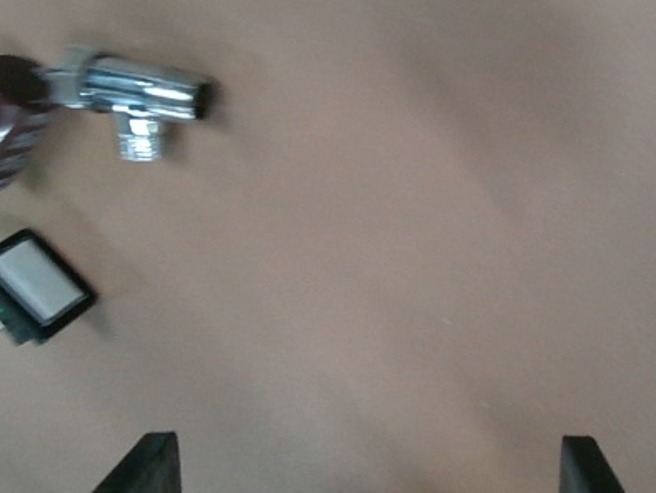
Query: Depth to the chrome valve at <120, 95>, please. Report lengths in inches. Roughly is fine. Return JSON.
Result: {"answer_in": 10}
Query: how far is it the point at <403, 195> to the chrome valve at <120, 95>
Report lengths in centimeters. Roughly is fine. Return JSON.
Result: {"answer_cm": 11}
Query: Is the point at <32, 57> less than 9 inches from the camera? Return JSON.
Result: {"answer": false}
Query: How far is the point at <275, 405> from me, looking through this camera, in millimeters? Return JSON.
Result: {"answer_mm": 326}
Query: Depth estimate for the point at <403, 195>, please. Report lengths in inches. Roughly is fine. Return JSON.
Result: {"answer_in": 9}
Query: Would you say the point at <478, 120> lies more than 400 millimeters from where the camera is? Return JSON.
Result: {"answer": false}
